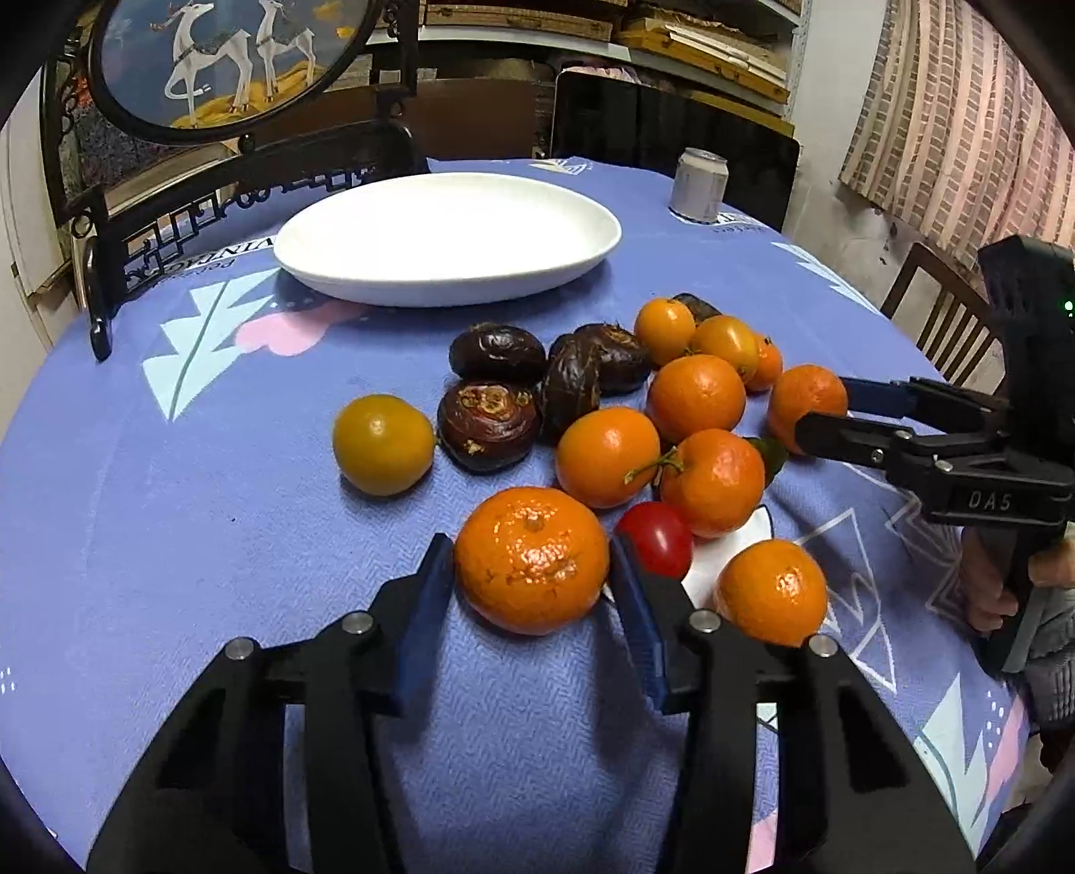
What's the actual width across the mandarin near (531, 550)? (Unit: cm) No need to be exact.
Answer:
Maybe 4 centimetres.
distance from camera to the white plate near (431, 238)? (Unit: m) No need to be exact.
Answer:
I'd estimate 0.29 metres.
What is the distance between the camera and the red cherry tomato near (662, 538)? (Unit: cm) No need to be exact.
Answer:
Around 12 centimetres.
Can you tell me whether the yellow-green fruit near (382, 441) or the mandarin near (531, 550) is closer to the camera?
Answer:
Going with the mandarin.
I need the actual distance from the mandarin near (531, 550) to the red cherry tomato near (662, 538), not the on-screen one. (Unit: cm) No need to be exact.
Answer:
About 4 centimetres, straight-line.
